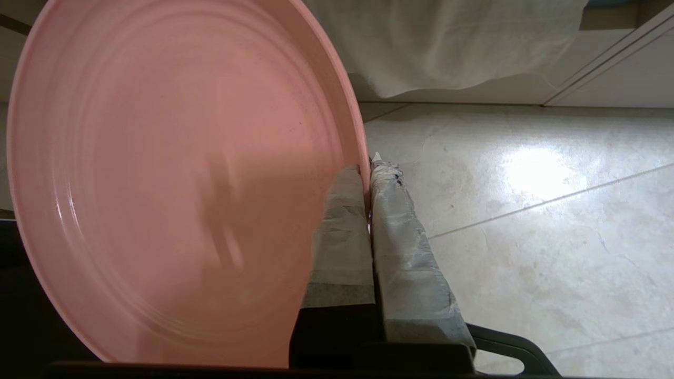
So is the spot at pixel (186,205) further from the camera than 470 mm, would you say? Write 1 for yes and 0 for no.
0
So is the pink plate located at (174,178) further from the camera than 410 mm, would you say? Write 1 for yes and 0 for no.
0
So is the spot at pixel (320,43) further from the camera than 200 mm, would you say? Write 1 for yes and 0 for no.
0
